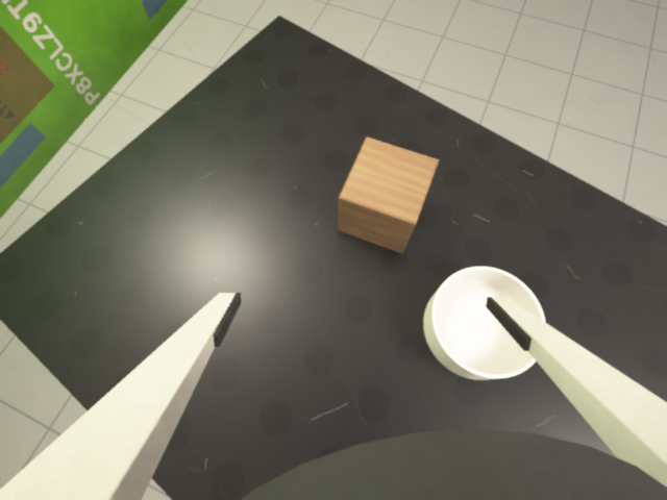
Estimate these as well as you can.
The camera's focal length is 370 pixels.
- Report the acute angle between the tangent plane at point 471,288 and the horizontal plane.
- Around 0°
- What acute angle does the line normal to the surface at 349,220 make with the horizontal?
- Around 0°
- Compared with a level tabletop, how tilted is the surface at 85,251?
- Around 0°
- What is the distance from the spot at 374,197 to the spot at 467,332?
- Around 4 inches
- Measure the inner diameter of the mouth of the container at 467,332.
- Around 2 inches
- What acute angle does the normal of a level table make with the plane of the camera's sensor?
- Around 68°
